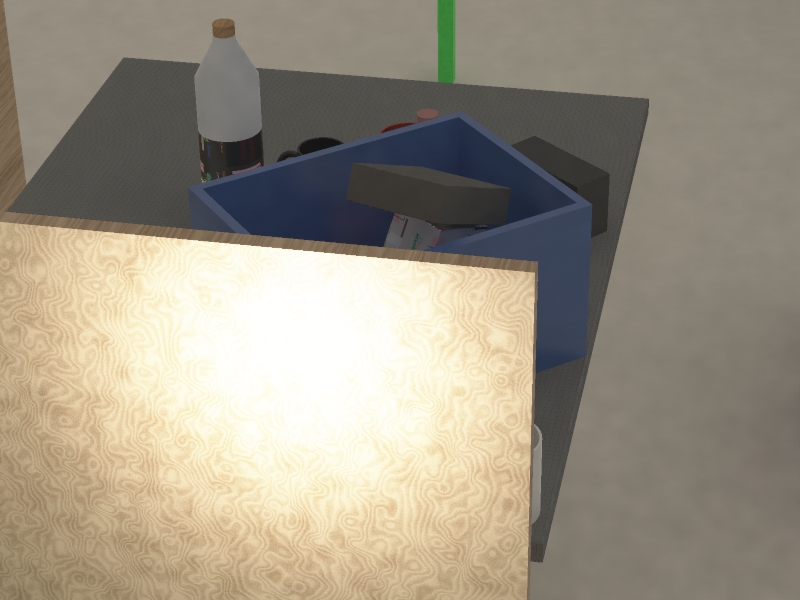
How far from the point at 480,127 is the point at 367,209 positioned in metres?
0.183

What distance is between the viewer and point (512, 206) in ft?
8.607

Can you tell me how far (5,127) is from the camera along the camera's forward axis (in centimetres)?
409.0

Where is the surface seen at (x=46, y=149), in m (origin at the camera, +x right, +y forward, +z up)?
(-0.790, 4.557, 0.336)

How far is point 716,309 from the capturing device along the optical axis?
3947 mm

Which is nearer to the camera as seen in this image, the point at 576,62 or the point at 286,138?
the point at 286,138

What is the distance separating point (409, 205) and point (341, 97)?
0.838 metres

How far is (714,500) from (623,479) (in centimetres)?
16.0

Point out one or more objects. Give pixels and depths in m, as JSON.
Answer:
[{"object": "bottle", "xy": [228, 107], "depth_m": 2.745}]

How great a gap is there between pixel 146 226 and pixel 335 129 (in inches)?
47.91

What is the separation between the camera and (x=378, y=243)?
2711mm

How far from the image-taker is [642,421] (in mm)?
3631

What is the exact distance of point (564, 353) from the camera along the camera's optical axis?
257.0cm

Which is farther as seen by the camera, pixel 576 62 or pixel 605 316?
pixel 576 62

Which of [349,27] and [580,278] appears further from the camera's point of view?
[349,27]

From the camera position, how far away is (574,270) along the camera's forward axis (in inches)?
98.91

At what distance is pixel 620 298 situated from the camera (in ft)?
13.077

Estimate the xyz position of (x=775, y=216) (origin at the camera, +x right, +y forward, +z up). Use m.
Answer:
(0.784, 4.254, 0.174)
